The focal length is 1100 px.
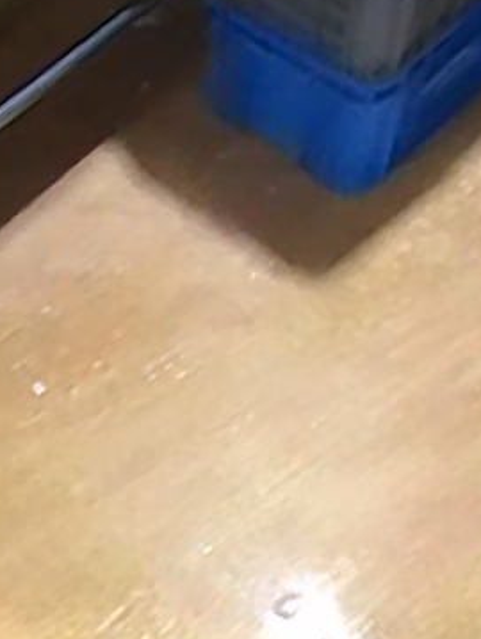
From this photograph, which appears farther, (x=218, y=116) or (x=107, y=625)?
(x=218, y=116)

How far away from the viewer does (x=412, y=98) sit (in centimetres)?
174.7

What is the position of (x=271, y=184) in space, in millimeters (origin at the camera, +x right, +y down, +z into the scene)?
(51, -226, 1839)

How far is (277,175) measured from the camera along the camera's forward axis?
1.839 metres

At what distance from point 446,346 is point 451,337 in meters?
0.021

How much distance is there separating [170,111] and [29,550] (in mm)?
821

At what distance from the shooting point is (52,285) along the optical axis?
1.695m

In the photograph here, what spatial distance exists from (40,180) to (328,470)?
697 mm

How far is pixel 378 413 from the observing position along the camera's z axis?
160.1 centimetres

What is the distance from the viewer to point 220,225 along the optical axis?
5.953ft

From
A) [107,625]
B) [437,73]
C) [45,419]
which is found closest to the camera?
[107,625]

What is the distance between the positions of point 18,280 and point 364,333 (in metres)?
0.535

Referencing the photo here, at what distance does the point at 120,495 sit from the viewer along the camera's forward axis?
151.3 cm

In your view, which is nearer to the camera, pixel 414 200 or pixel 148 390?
pixel 148 390

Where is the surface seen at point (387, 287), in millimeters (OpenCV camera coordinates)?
(225, -51, 1727)

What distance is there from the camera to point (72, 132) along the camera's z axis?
1848 millimetres

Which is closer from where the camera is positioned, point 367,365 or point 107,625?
point 107,625

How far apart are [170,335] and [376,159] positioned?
0.447m

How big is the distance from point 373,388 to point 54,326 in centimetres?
48.0

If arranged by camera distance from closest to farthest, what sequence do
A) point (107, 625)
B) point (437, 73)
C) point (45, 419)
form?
point (107, 625) < point (45, 419) < point (437, 73)

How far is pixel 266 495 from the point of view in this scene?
150.2 centimetres

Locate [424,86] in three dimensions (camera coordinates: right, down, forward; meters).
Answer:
(0.291, -0.371, 1.757)

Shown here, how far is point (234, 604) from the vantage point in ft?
4.695
